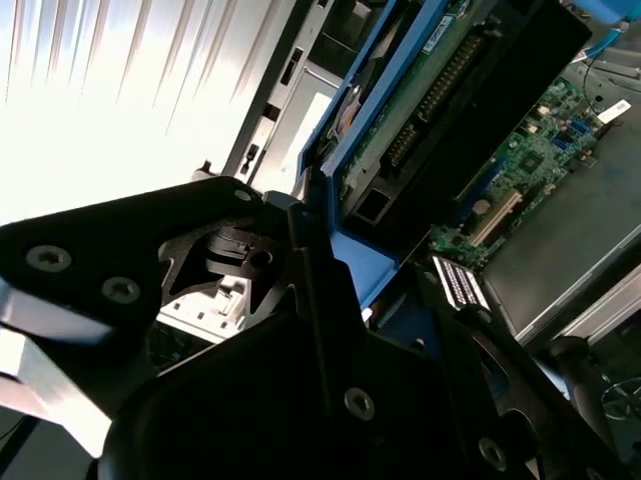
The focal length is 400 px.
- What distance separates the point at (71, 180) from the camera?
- 519 millimetres
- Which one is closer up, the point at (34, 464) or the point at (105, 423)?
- the point at (105, 423)
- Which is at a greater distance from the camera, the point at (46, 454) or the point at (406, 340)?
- the point at (46, 454)
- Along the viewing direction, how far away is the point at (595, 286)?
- 362 millimetres
